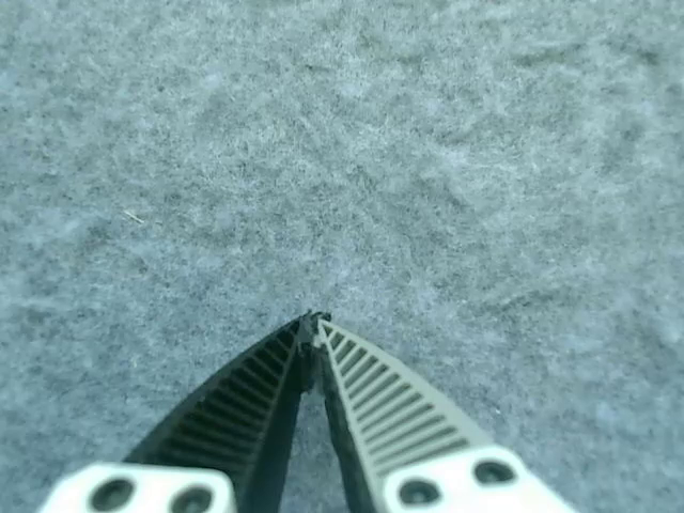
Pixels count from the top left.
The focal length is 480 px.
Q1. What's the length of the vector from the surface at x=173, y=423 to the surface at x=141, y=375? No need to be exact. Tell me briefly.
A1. ~6 cm

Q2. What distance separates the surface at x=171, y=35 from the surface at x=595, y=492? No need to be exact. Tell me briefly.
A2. Roughly 18 cm in a straight line.

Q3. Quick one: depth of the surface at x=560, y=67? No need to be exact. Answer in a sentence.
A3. The depth is 15 cm.

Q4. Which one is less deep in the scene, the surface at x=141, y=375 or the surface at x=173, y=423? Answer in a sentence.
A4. The closer one is the surface at x=173, y=423.

